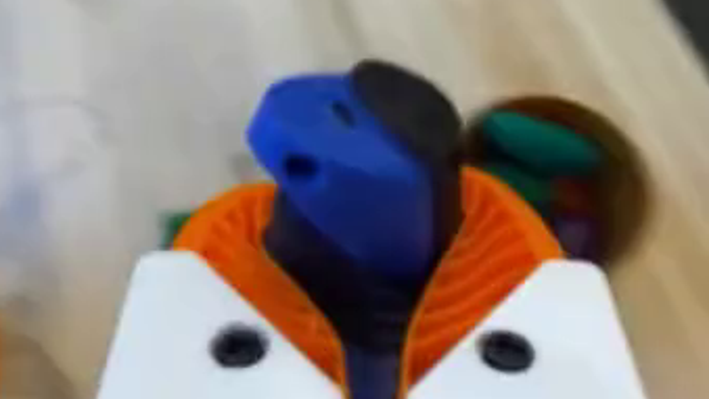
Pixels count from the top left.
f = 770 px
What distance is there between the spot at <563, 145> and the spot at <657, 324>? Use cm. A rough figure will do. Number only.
16

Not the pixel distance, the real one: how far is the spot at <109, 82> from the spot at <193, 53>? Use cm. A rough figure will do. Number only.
7

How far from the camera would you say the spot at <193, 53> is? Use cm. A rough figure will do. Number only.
62

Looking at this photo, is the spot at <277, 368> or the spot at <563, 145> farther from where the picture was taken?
spot at <563, 145>

